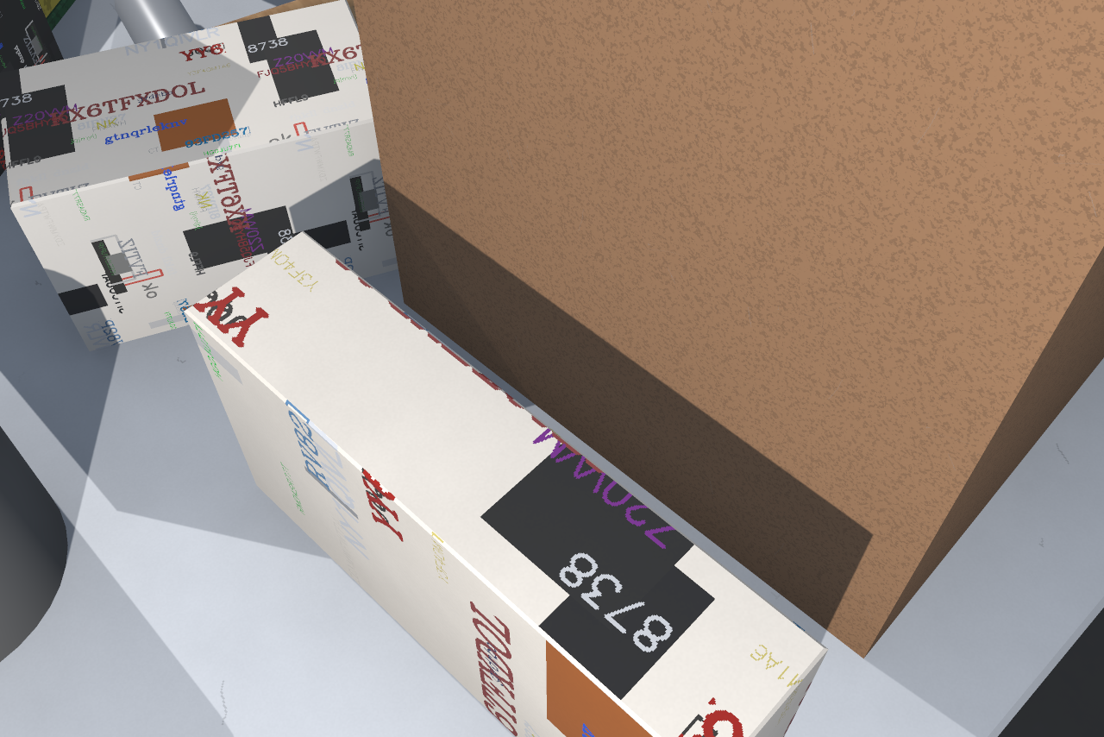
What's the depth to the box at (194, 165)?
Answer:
35.0 centimeters
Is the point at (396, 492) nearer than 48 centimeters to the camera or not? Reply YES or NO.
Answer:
YES
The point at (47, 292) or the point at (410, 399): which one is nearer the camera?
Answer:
the point at (410, 399)
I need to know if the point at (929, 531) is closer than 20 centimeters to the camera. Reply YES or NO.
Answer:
NO
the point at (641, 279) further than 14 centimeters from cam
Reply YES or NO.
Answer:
YES
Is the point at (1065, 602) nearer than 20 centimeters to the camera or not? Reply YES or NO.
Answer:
NO
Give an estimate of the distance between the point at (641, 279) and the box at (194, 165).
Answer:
15.4 centimeters
